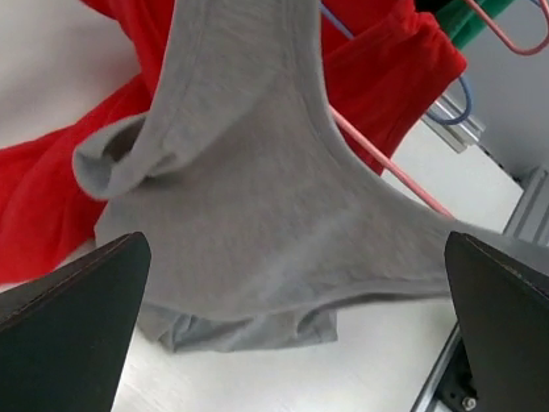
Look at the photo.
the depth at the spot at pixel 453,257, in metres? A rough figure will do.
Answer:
approx. 0.14 metres
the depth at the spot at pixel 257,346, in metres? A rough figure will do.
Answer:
approx. 0.51 metres
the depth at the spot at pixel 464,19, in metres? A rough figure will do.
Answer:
approx. 0.36 metres
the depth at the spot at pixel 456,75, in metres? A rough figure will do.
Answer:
approx. 0.27 metres
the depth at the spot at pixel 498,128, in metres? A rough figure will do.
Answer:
approx. 0.75 metres
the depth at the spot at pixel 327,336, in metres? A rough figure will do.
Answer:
approx. 0.54 metres
